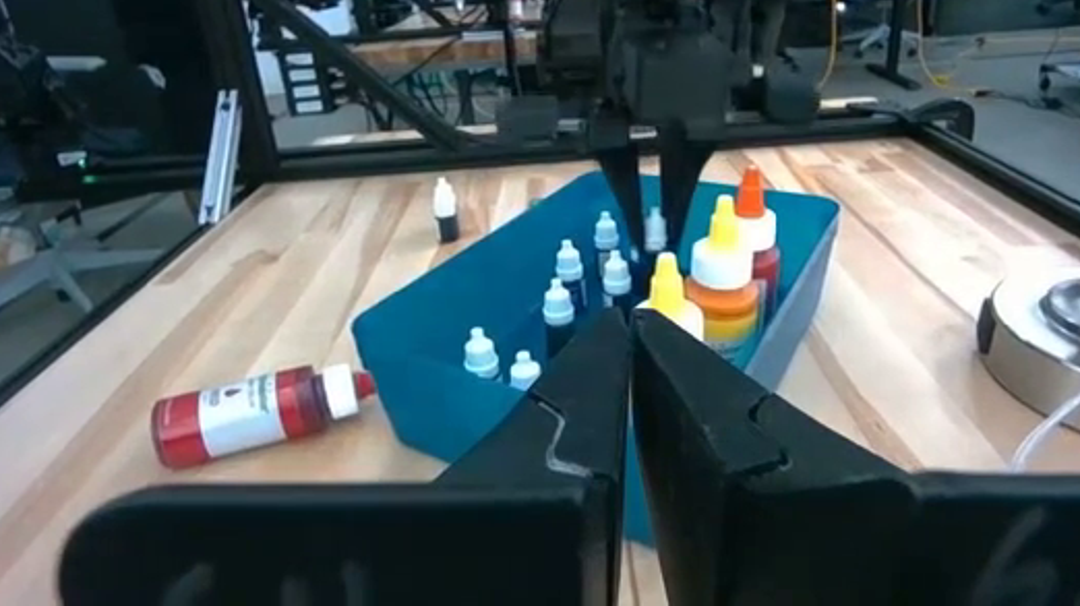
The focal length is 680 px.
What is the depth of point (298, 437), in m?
0.35
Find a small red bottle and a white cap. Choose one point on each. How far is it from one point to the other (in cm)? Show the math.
Small red bottle: pixel (276, 408), depth: about 33.8 cm
White cap: pixel (336, 377), depth: about 35.3 cm
Gap in the image plane: about 2.8 cm
Depth gap = 35.3 - 33.8 = 1.5 cm
Distance = sqrt(gap in the image plane^2 + depth gap^2) = sqrt(2.8^2 + 1.5^2) = 3.2 cm
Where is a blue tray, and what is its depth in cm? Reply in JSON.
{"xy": [478, 292], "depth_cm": 40.3}
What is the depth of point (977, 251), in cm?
49.2
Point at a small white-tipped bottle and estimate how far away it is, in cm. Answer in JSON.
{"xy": [445, 199], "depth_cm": 56.7}
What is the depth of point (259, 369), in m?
0.42
